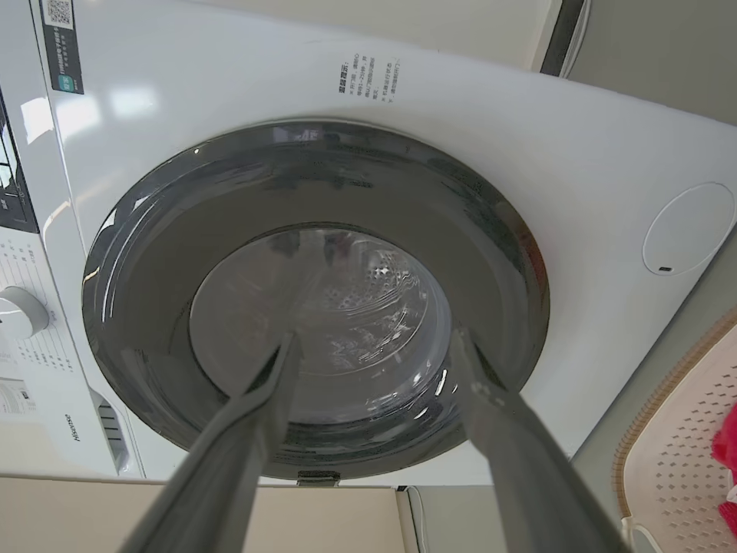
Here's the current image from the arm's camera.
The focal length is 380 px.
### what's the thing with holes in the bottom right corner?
pink plastic basket

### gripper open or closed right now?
open

### Tell me how far it is between point (57,430) and the basket located at (710,369). Answer in millimeters. No need to be exact. Reply in plain English.
The distance separating point (57,430) and the basket located at (710,369) is roughly 747 mm.

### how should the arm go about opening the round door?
Pull gently at the rim on the side opposite the hinge and let it swing along its arc, without pressing on the glass.

### Give me the depth of the basket located at (710,369). Answer in millimeters. No need to be exact. Reply in plain English.
Seen from the camera, the basket located at (710,369) lies at a depth of 301 mm.

### How much farther into the scene does point (58,304) lie than point (172,20)? Answer in millimeters. No need to be exact. Reply in plain English.
The depth gap between point (172,20) and the farther point (58,304) is 134 mm.

